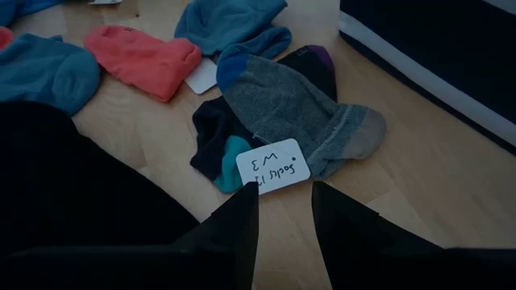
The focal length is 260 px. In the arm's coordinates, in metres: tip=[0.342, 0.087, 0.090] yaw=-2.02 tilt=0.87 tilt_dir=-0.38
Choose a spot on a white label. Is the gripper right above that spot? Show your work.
White label: pixel (272, 166)
Where the gripper would land: (284, 234)
Gap right in the picture ≈ -0.007 m
Gap up in the picture ≈ 0.048 m
Picture right, in the arm's axes = (cos(yaw), sin(yaw)) = (cos(-2.02), sin(-2.02)) = (-0.434, -0.901)
Picture up, in the arm's axes = (-sin(yaw), cos(yaw)) = (0.901, -0.434)
Move = gap right × picture right + gap up × picture up = -0.007 × (-0.434, -0.901) + 0.048 × (0.901, -0.434) = (0.046, -0.015) m
Target = tip + move = (0.342, 0.087) + (0.046, -0.015) = (0.388, 0.072) m
Length of the move = √(0.046² + (-0.015)²) = 0.048 m
Lined up (within 0.02 m)? 0.048 ≥ 0.02, so no
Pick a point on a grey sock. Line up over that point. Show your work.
Grey sock: pixel (295, 113)
Where the gripper would land: (284, 234)
Gap right in the picture ≈ 0.012 m
Gap up in the picture ≈ 0.095 m
Picture right, in the arm's axes = (cos(yaw), sin(yaw)) = (cos(-2.02), sin(-2.02)) = (-0.434, -0.901)
Picture up, in the arm's axes = (-sin(yaw), cos(yaw)) = (0.901, -0.434)
Move = gap right × picture right + gap up × picture up = 0.012 × (-0.434, -0.901) + 0.095 × (0.901, -0.434) = (0.080, -0.052) m
Target = tip + move = (0.342, 0.087) + (0.080, -0.052) = (0.422, 0.035) m
Length of the move = √(0.080² + (-0.052)²) = 0.095 m
Lined up before moving (within 0.02 m)? 0.095 ≥ 0.02, so no
